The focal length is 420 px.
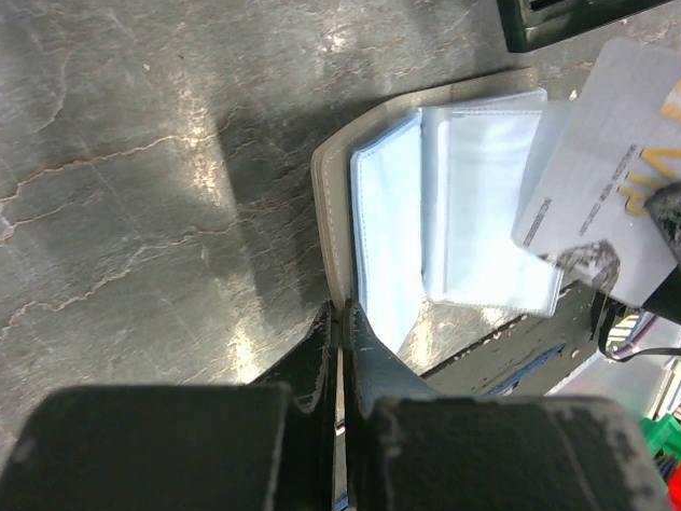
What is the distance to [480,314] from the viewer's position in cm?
27.2

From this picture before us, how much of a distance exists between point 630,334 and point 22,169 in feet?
1.774

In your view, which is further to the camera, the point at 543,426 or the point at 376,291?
the point at 376,291

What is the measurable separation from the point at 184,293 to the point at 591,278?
0.154 meters

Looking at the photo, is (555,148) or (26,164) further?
(555,148)

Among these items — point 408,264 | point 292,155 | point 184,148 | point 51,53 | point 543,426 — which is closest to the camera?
point 543,426

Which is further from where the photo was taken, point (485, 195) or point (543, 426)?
point (485, 195)

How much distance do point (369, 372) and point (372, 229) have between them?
0.061 meters

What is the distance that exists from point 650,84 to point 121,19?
0.152 m

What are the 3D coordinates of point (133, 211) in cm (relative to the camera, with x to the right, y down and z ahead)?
(-6.2, -1.3, 12.8)

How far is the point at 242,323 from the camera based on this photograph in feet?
0.544

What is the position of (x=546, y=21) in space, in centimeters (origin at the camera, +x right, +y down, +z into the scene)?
(7.3, -8.3, 14.7)

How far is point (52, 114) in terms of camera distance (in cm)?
10.8

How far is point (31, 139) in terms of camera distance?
0.107 meters

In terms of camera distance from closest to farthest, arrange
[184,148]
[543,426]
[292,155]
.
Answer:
[543,426] < [184,148] < [292,155]

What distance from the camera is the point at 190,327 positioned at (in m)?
0.153

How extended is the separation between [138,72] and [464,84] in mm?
133

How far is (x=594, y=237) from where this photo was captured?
0.156 metres

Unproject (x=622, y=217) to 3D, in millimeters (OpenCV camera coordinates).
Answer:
(101, -14, 148)

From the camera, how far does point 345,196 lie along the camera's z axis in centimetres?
13.0

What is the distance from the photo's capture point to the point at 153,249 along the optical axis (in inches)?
5.32

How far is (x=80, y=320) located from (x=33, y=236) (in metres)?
0.030

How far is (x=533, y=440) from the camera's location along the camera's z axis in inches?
1.22
